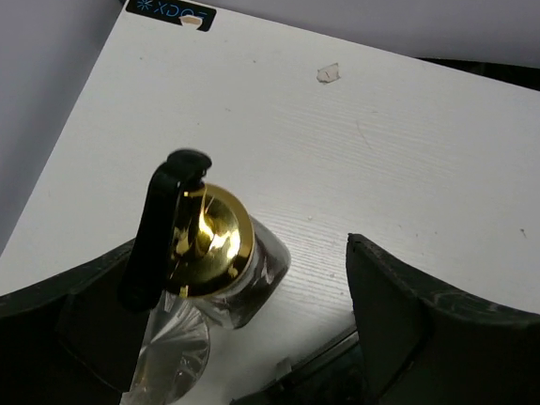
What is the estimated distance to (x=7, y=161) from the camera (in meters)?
0.39

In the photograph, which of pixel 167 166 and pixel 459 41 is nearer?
pixel 167 166

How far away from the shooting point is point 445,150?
0.40 metres

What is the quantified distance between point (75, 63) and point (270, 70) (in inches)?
9.41

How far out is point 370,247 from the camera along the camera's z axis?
12.4 cm

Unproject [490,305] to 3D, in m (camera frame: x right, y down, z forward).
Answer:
(0.046, 0.022, 0.077)

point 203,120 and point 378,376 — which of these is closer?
point 378,376

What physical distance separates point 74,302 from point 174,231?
0.089 feet

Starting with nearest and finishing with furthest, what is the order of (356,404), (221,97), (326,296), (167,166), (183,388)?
(167,166) < (183,388) < (356,404) < (326,296) < (221,97)

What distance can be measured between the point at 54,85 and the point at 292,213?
0.31m

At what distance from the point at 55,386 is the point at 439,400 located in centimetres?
7.8

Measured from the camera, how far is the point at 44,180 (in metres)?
0.39

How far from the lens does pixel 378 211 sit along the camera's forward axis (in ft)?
1.26

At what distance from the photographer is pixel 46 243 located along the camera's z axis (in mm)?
376

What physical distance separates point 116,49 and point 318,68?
0.24 meters

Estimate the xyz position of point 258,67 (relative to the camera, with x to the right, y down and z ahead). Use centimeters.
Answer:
(-1.3, -15.7, 42.6)

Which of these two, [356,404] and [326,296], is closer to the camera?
[356,404]

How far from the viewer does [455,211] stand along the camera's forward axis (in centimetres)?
38.3

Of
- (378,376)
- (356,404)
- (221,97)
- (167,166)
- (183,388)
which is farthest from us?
(221,97)

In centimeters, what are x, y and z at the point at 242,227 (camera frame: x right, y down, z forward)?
(-0.9, 0.8, 11.8)

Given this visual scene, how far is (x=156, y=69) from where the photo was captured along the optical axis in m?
0.43

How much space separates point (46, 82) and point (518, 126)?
1.741ft

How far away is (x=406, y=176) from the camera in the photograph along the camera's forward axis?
393 mm
